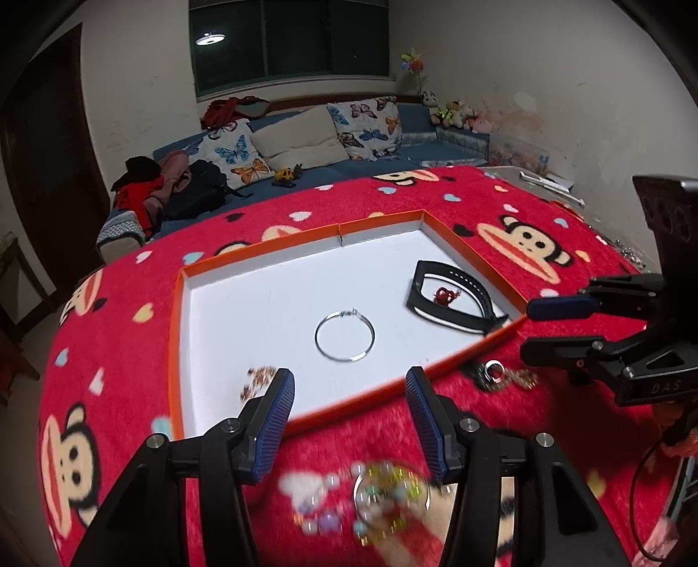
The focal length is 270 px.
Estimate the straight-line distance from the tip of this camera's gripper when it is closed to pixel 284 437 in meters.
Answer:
0.079

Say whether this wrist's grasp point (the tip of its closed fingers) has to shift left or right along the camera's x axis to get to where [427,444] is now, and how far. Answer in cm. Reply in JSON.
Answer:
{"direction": "right", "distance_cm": 2.7}

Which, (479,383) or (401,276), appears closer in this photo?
(479,383)

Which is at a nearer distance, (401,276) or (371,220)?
(401,276)

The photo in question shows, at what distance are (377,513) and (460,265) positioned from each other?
10.05 inches

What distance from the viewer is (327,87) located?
190.0 cm

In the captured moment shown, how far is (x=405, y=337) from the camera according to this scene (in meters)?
0.218

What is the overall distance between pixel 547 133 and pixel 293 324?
7.164ft

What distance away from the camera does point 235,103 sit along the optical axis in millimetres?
1299

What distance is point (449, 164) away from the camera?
1508 mm

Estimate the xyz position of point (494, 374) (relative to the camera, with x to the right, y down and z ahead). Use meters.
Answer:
(0.119, 0.058, 0.192)

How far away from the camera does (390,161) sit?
157.6 cm

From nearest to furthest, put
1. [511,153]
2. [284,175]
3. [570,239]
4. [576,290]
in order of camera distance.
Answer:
[576,290] → [570,239] → [284,175] → [511,153]

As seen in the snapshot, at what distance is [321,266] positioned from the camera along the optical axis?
0.281 m

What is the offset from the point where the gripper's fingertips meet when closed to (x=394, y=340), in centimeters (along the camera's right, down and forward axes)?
(3.7, -0.4, 8.6)

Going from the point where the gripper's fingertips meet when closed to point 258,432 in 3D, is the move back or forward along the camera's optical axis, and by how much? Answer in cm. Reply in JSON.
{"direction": "back", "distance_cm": 5.5}

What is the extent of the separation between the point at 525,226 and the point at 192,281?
0.482m

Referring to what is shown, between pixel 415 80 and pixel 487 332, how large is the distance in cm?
292.1

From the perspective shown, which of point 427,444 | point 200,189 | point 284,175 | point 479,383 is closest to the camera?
point 427,444

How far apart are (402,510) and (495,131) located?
2.396 meters

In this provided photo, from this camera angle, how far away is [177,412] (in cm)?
14.5

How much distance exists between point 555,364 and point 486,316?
0.108 m

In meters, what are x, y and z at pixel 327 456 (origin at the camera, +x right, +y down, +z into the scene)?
(-0.014, 0.100, 0.154)

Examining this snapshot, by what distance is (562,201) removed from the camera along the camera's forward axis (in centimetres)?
47.6

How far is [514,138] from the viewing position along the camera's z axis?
145.1 centimetres

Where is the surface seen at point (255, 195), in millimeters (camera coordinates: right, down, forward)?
(-480, -550, 1231)
